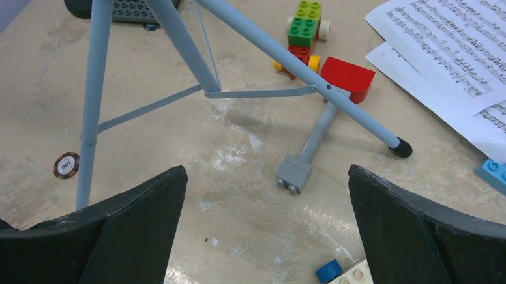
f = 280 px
Q1. If the camera pans left, will the sheet music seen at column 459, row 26 drift toward the middle of the frame?
A1. no

Q2. Going by the picture, should the sheet music be shifted right or left to make it more off-centre?
A2. right

